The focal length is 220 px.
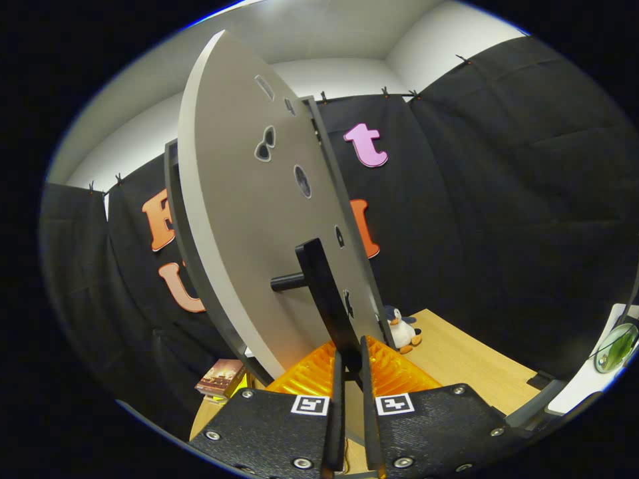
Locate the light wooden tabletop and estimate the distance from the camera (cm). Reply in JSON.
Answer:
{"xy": [467, 363], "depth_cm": 47.5}

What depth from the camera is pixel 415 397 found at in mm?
56

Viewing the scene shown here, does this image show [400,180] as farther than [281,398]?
Yes

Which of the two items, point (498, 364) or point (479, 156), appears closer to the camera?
point (498, 364)

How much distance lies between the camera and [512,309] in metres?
0.63

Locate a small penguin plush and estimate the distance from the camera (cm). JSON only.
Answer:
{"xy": [403, 330], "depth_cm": 71.0}

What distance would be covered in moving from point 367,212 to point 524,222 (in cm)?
65.2

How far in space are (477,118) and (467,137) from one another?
0.387 feet

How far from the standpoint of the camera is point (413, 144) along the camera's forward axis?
0.87 metres

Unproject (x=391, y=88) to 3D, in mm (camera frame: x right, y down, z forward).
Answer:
(347, -978, 879)

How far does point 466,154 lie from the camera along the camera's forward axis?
0.71m

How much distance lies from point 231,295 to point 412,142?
3.495 feet

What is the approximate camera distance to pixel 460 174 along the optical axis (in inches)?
31.09

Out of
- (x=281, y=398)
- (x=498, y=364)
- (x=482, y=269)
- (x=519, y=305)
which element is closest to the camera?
(x=281, y=398)

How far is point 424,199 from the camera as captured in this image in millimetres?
884

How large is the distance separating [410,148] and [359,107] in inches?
13.65

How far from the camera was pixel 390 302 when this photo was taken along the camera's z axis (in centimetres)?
92.3

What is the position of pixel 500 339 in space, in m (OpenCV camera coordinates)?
(0.883, 0.582, 0.697)

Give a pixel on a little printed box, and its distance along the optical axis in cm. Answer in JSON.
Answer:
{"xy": [222, 377], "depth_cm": 56.6}

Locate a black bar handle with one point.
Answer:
(321,279)

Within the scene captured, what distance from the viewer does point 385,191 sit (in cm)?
88.5
